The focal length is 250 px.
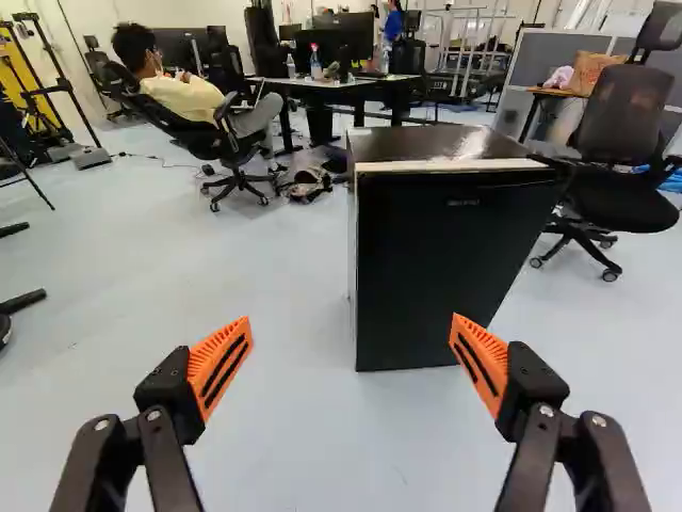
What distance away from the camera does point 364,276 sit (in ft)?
2.28

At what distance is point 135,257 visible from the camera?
159.2 centimetres

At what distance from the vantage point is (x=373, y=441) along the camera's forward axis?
834mm

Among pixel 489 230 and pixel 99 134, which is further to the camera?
pixel 99 134

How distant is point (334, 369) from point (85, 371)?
1033 mm

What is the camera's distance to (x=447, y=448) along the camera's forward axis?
0.82 metres

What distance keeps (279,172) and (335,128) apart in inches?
76.87

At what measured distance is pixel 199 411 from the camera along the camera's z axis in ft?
0.40

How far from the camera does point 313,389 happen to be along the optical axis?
0.96 metres

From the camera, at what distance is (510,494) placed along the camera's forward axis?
0.08m

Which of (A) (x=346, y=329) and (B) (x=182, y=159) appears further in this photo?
(B) (x=182, y=159)

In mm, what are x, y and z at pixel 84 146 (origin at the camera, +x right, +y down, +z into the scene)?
(-3403, -1548, 3111)

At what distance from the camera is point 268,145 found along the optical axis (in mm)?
2215

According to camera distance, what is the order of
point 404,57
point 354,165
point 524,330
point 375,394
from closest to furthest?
point 354,165, point 375,394, point 524,330, point 404,57

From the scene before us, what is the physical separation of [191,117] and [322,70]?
4.001 feet

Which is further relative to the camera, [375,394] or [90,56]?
[90,56]

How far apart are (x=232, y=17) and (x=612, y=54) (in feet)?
20.45

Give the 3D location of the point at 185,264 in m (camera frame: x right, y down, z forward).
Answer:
(-1.007, -0.024, 1.534)

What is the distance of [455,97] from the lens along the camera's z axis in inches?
190.58

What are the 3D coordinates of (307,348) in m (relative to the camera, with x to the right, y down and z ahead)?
(-0.191, 0.347, 1.094)

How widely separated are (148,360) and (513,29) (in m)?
7.51

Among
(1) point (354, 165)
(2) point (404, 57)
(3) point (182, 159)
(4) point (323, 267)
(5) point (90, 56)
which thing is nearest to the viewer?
(1) point (354, 165)

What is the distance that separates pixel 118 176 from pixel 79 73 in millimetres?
3364
